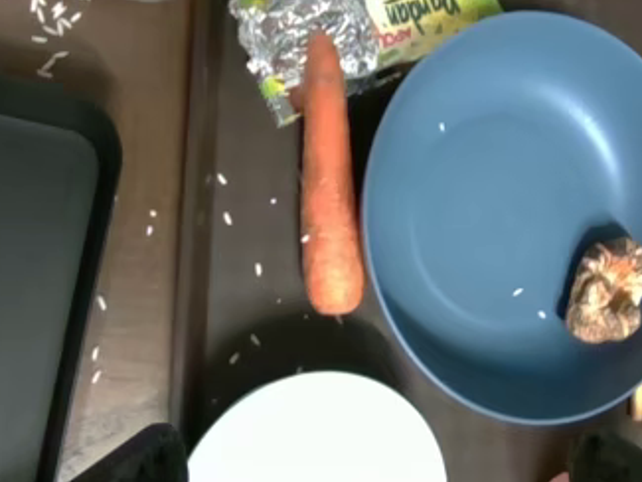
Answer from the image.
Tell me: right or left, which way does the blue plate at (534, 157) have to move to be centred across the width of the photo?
left
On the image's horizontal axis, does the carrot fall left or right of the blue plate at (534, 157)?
left
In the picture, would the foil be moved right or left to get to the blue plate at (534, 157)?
right
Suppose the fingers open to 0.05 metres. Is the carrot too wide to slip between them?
Nope
